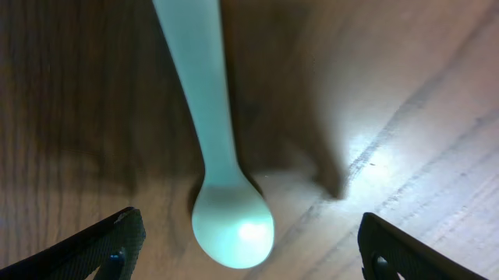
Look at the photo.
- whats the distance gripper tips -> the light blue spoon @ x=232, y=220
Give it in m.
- The light blue spoon @ x=232, y=220 is 0.008 m away.
